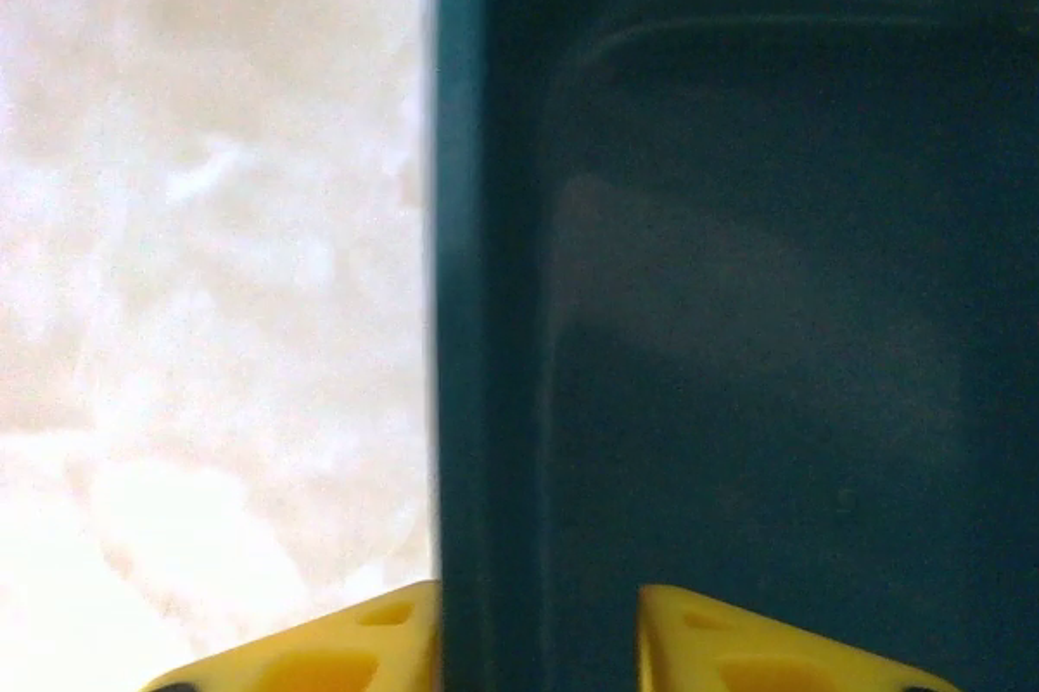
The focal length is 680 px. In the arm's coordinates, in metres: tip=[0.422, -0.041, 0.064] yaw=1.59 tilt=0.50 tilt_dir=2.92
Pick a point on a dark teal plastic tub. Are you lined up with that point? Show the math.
Dark teal plastic tub: at (773, 208)
Spot straight below the gripper: (521, 549)
Offset right in the picture ≈ 0.051 m
Offset up in the picture ≈ 0.069 m
Picture right, in the arm's axes = (cos(yaw), sin(yaw)) = (cos(1.59), sin(1.59)) = (-0.019, 1.000)
Picture up, in the arm's axes = (-sin(yaw), cos(yaw)) = (-1.000, -0.019)
Move = offset right × picture right + offset up × picture up = 0.051 × (-0.019, 1.000) + 0.069 × (-1.000, -0.019) = (-0.070, 0.050) m
Target = tip + move = (0.422, -0.041) + (-0.070, 0.050) = (0.352, 0.009) m
Distance to move = √((-0.070)² + 0.050²) = 0.086 m
Lined up (within 0.02 m)? 0.086 ≥ 0.02, so no
